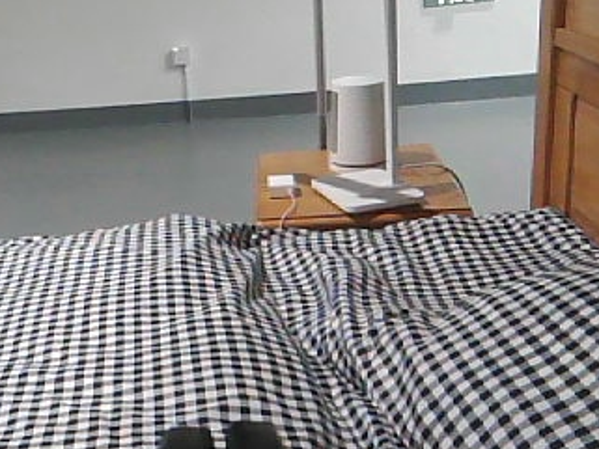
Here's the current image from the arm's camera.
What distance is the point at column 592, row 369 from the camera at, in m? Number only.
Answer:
0.766
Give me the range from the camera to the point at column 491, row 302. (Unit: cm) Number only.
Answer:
92.5
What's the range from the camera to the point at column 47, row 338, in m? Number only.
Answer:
1.057
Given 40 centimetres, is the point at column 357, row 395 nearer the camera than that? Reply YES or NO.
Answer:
NO
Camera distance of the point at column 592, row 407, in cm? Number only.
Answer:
73.0
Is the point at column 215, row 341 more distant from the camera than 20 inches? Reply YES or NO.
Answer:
YES
